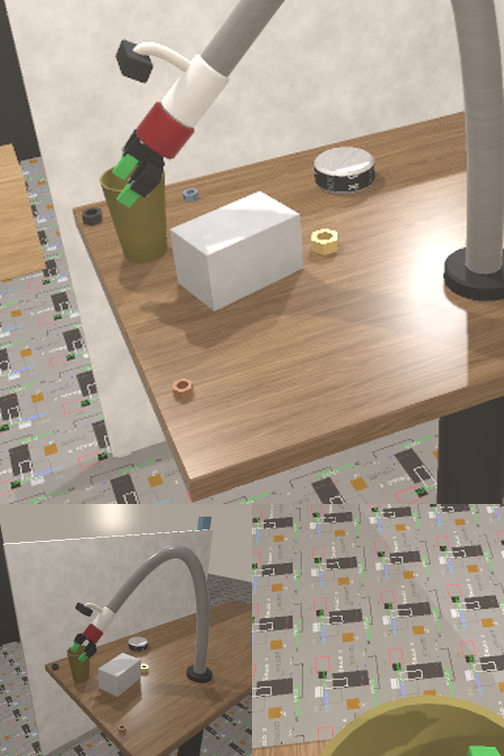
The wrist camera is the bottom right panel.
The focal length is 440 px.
**Is the surface at (408, 620) or is the surface at (454, 736) the farther one from the camera?**
surface at (408, 620)

**what depth is the surface at (495, 663) at
Use cm. Round it. Just the number.**
105

**Please determine whether the surface at (339, 516) is closer to the camera than the surface at (281, 656). (yes/no)**
no

**Find the distance between the surface at (334, 604) and the camera. Use cm. Round it. Just the number.**
116

**Depth to the surface at (456, 605), please. Use cm. Round it. Just the number.**
115

